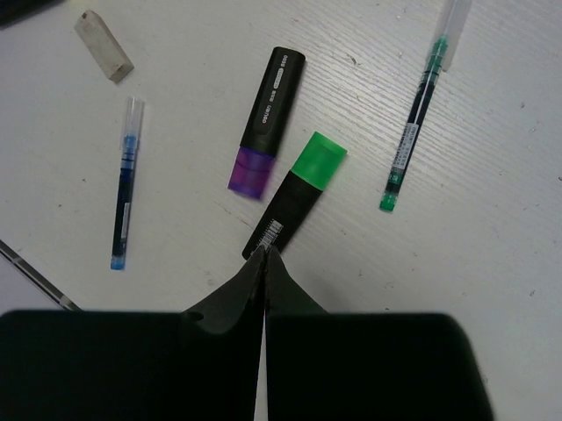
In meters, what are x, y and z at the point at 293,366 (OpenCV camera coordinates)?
(0.001, 0.013, 0.031)

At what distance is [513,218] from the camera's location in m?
0.218

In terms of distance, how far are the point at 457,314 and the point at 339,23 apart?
21.4 cm

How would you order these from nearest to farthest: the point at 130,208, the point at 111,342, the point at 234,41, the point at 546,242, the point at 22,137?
the point at 111,342 < the point at 546,242 < the point at 234,41 < the point at 130,208 < the point at 22,137

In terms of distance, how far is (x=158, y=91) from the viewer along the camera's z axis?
270mm

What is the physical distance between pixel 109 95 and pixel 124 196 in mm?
85

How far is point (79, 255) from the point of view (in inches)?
11.90

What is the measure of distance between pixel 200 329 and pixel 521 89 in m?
0.250

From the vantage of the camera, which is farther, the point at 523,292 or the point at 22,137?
the point at 22,137

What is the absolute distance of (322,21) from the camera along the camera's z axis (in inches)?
9.30

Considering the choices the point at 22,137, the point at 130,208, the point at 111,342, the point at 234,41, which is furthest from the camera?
the point at 22,137

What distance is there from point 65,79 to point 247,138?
0.586 feet

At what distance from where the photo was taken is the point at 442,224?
22.9 cm

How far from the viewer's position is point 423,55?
0.731 feet

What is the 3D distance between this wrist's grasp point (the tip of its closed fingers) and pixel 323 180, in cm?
10.0

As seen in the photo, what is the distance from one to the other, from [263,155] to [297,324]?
0.700ft

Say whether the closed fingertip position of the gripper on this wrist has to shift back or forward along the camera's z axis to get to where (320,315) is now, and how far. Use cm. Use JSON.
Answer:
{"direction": "back", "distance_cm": 11.5}

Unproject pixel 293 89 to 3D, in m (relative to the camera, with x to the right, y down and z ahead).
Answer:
(0.009, -0.088, 0.237)

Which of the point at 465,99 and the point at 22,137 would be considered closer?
the point at 465,99

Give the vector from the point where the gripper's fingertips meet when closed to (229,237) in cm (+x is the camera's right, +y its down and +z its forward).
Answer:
(-3.4, 0.0, 11.7)

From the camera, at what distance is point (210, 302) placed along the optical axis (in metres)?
0.087

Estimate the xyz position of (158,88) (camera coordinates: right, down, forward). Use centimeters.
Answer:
(-9.7, -10.1, 27.0)

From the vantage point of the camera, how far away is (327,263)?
250mm

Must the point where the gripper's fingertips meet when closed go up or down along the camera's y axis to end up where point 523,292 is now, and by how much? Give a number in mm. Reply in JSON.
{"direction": "down", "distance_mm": 33}

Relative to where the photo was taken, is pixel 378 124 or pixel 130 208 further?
pixel 130 208

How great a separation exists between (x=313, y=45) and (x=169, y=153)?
0.135 m

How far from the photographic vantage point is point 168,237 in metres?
0.279
